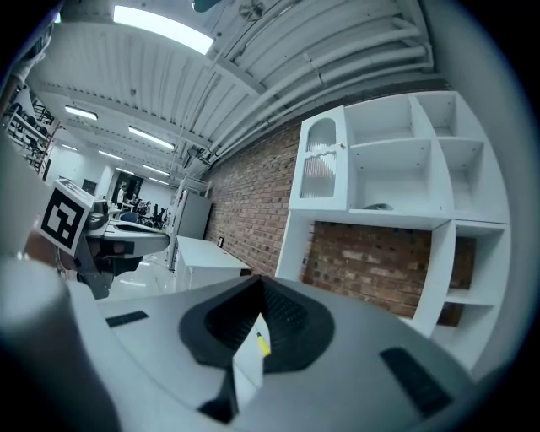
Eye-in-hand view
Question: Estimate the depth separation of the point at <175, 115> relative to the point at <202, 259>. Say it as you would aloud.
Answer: Seventy-six centimetres.

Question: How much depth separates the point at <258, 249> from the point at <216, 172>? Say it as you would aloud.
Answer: One hundred seventy-seven centimetres.

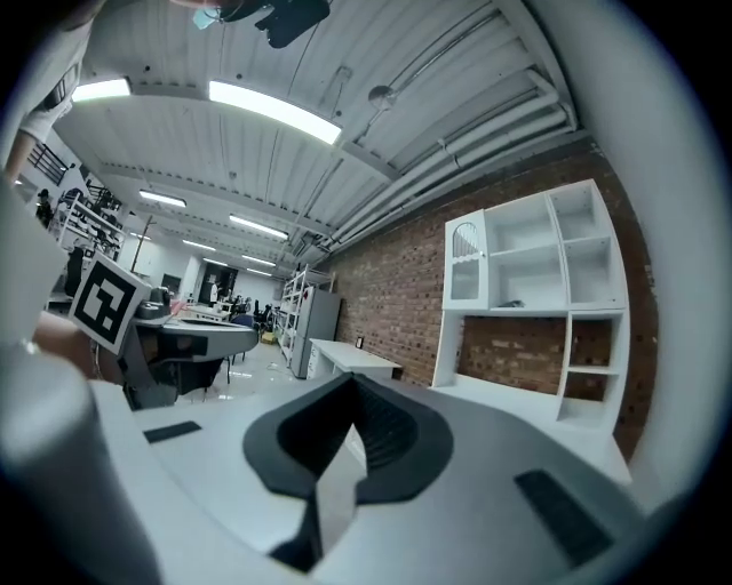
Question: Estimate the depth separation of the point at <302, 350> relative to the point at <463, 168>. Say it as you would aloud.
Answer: One hundred thirty-three centimetres.

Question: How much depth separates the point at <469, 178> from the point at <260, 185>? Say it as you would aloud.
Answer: Ninety-seven centimetres.

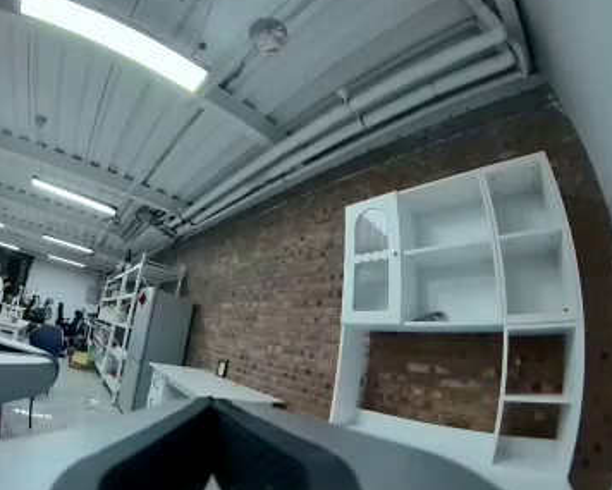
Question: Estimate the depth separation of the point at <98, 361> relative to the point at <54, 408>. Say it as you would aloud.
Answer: One hundred sixty-six centimetres.

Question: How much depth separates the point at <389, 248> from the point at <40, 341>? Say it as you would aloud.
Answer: Forty-four centimetres.

